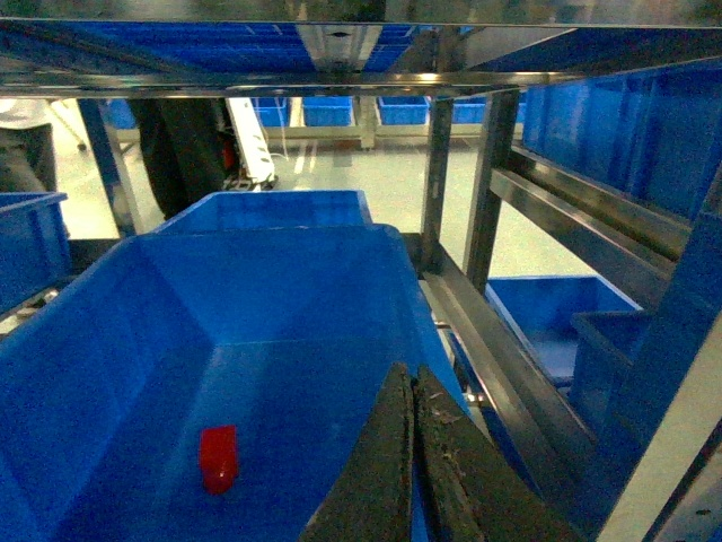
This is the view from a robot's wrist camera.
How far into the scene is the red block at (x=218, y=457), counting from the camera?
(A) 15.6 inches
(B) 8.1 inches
(A) 15.6 inches
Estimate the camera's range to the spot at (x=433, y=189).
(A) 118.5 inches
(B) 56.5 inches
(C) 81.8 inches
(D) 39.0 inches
(D) 39.0 inches
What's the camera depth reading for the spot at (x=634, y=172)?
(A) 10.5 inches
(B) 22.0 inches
(B) 22.0 inches
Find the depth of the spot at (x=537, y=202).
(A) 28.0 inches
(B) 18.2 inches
(A) 28.0 inches
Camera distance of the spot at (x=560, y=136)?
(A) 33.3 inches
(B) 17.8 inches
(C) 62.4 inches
(A) 33.3 inches
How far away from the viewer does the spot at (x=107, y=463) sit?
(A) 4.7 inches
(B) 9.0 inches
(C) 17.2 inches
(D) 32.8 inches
(C) 17.2 inches
